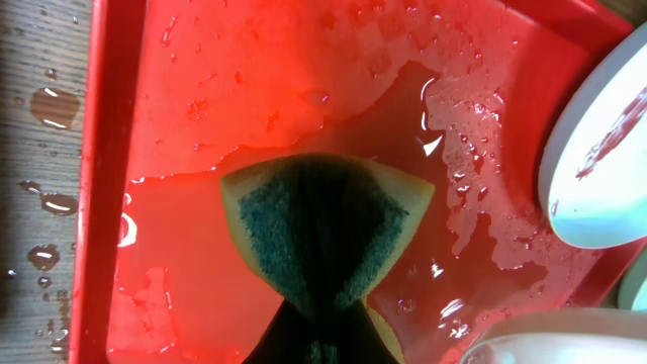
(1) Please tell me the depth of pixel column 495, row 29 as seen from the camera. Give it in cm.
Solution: 17.0cm.
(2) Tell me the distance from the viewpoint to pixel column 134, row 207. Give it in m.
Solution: 0.156m.
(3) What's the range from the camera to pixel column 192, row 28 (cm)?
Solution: 13.2cm.
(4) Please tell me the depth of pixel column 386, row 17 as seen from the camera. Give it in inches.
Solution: 6.0in.
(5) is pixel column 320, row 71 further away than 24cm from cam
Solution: No.
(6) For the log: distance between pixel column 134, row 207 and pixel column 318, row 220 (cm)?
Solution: 12.1cm.
